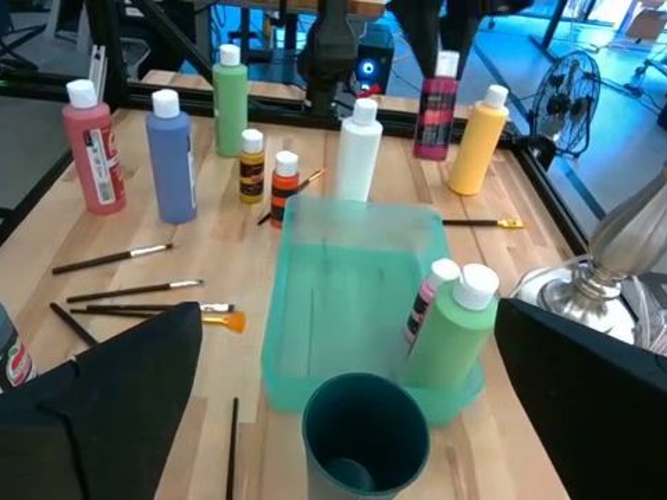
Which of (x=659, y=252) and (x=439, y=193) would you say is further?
(x=439, y=193)

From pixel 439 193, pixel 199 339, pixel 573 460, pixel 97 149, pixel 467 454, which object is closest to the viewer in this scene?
pixel 573 460

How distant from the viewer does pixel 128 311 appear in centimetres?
45.5

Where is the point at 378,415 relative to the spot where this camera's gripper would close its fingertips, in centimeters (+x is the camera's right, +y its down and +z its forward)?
(2.7, 10.5, 22.3)

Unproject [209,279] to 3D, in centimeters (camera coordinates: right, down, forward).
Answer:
(-14.2, 3.4, 50.7)

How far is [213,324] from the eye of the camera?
18.17 inches

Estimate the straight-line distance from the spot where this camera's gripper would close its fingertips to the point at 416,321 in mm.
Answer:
363

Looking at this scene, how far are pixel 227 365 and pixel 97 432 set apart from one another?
0.381 meters

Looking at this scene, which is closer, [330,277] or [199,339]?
[199,339]

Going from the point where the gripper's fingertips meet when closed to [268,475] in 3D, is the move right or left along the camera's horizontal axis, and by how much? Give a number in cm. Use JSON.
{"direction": "left", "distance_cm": 5.8}

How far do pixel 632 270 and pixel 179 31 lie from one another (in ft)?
2.333

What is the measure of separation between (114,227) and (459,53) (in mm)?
440

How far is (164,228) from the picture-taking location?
0.561 metres

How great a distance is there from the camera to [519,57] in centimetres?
406.1

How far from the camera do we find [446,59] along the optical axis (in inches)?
16.20

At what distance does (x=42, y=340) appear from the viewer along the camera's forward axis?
41.7 cm

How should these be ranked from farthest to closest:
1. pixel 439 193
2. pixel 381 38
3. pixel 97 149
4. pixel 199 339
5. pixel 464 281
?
1. pixel 381 38
2. pixel 439 193
3. pixel 97 149
4. pixel 464 281
5. pixel 199 339

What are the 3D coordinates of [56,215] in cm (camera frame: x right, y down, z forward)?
(-35.1, -4.3, 55.0)

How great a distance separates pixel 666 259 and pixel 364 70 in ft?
5.755

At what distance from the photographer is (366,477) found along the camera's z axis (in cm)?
36.3

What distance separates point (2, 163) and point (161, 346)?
2.538m

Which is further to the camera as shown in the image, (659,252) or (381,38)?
(381,38)

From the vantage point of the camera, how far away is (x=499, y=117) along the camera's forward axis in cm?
62.8

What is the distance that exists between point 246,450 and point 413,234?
1.052 feet

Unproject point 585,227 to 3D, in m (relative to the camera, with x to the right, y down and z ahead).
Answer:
(1.241, -0.113, 2.245)

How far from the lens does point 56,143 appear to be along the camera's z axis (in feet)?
7.345

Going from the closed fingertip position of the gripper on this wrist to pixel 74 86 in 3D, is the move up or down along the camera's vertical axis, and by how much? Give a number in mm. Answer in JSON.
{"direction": "up", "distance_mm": 194}
